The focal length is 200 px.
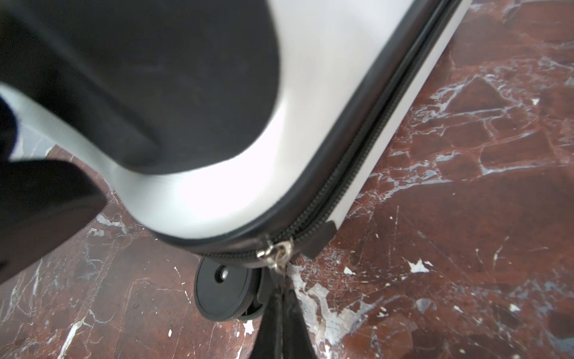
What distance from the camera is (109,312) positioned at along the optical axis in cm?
22.7

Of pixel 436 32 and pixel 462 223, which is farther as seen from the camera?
pixel 462 223

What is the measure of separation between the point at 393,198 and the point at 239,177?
6.35 inches

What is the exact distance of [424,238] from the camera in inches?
6.18

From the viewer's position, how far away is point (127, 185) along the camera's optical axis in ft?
0.228

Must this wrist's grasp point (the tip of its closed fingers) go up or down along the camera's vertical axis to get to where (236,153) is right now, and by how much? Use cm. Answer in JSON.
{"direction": "up", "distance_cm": 5.8}

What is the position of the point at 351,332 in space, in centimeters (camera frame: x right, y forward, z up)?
(5.3, 14.8, -10.4)

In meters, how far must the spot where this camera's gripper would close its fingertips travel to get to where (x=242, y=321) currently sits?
0.108

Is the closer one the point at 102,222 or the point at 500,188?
the point at 500,188

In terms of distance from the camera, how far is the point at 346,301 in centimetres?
15.7

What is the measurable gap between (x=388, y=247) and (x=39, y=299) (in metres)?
0.438

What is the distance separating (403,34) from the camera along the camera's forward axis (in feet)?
0.285

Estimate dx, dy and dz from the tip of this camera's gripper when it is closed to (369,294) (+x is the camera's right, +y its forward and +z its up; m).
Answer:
(0.070, 0.060, -0.030)

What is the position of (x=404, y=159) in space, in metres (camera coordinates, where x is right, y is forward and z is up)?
(0.115, 0.186, 0.019)

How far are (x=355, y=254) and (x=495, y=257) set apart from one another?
0.300 feet

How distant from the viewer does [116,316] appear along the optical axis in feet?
0.727

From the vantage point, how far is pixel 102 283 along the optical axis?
0.247 metres

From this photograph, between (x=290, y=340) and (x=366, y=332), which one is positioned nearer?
(x=290, y=340)

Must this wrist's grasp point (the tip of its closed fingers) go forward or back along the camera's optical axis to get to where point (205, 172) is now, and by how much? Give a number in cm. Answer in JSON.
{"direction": "back", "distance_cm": 3.4}

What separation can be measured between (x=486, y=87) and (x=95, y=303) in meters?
0.466

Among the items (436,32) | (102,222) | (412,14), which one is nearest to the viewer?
(412,14)

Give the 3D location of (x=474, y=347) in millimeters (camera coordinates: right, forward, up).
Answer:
(122, 126, -97)

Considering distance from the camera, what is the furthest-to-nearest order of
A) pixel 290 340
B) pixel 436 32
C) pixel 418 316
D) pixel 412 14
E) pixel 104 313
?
pixel 104 313, pixel 418 316, pixel 436 32, pixel 412 14, pixel 290 340

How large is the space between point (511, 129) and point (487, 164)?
3.7 cm

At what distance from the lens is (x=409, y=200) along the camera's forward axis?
0.562ft

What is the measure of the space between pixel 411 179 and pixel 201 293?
191 millimetres

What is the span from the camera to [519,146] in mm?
161
